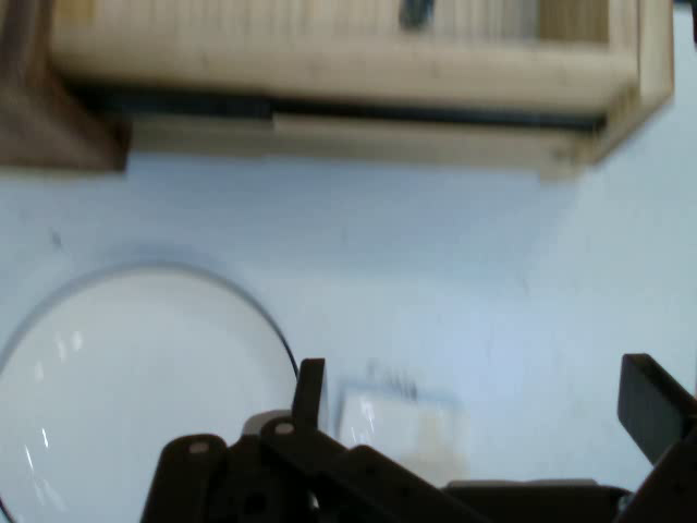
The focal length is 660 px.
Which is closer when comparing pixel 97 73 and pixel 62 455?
pixel 97 73

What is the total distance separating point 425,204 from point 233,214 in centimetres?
12.4

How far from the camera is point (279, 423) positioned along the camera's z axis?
0.130 meters

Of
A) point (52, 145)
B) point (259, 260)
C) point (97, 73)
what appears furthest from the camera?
point (259, 260)

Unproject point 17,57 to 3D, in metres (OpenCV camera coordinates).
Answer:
(-0.148, -0.091, 0.297)

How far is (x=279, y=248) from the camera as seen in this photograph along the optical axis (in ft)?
1.382

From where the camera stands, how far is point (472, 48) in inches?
12.02

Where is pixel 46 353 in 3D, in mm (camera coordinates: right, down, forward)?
(-181, 55, 397)

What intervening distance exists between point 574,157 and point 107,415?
324 mm

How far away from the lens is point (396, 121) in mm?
369

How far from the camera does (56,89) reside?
1.086 feet

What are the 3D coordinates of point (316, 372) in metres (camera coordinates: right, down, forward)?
(-0.008, 0.028, 0.163)

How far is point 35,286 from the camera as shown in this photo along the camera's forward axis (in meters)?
0.420

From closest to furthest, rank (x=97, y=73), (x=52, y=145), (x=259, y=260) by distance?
(x=97, y=73) → (x=52, y=145) → (x=259, y=260)

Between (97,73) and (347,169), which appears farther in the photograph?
(347,169)

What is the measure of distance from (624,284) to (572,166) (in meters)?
0.081

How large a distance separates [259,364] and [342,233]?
0.097 meters

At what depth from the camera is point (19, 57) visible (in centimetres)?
29.7

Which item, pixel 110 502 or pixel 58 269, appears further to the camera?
pixel 58 269

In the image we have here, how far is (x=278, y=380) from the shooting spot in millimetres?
395

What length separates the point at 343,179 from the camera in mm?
430

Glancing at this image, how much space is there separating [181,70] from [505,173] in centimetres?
21.1

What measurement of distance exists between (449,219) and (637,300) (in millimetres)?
125
